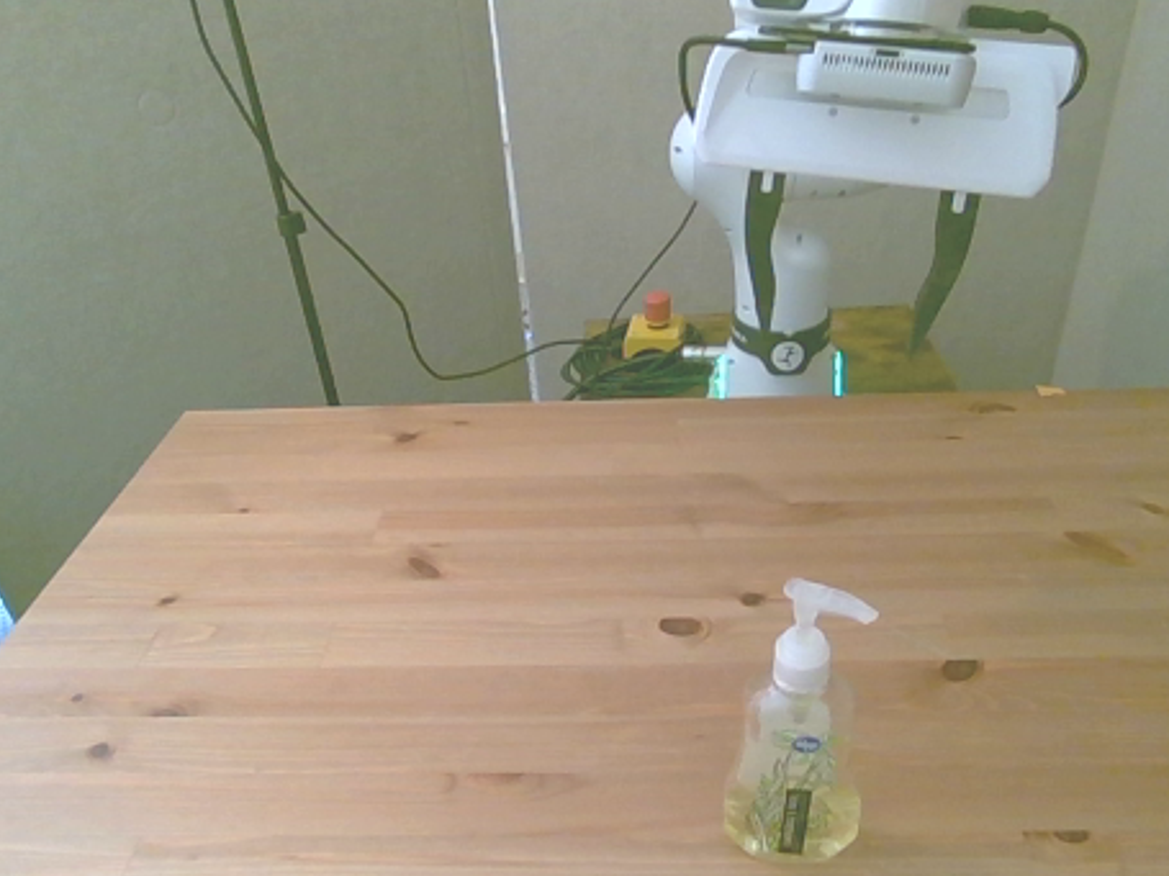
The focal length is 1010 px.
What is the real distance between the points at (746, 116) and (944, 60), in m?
0.109
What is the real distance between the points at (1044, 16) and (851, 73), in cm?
10.3
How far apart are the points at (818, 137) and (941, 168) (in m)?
0.070
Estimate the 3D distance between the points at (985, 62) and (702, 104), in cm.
15.2
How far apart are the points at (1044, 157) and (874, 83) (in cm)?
10.0
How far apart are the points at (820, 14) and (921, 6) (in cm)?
5.1
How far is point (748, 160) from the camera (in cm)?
57.5
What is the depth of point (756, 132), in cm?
56.9
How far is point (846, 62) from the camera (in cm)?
54.6
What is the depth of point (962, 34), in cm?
53.5
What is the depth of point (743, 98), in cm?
56.5
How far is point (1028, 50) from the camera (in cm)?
53.2
